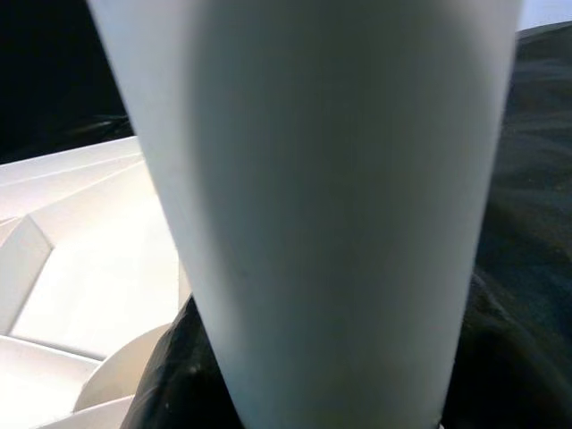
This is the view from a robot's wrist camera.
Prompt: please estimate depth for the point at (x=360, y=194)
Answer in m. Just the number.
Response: 0.045

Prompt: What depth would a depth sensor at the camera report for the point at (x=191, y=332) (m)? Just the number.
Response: 0.065

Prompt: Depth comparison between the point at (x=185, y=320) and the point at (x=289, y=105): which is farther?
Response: point at (x=185, y=320)

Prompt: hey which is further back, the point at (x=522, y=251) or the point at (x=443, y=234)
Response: point at (x=522, y=251)

